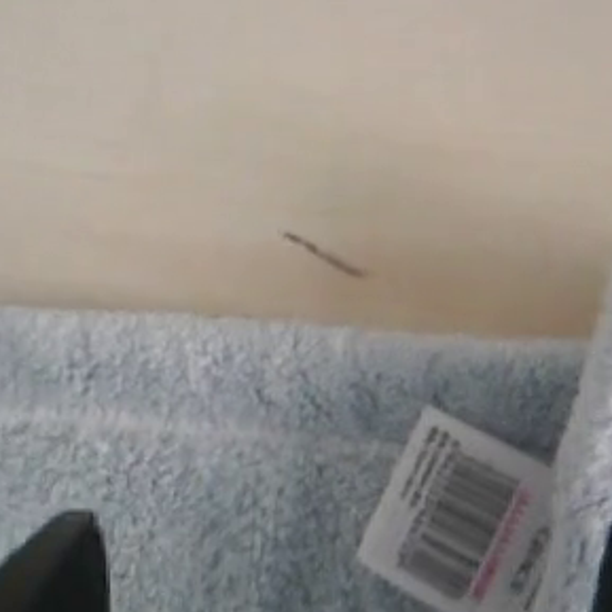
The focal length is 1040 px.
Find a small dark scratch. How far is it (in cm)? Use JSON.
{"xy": [291, 238], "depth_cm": 19.4}
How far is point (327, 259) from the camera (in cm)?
19.2
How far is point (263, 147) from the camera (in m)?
0.198
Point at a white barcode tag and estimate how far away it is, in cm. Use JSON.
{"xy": [456, 534], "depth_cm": 18.0}
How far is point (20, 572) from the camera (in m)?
0.098
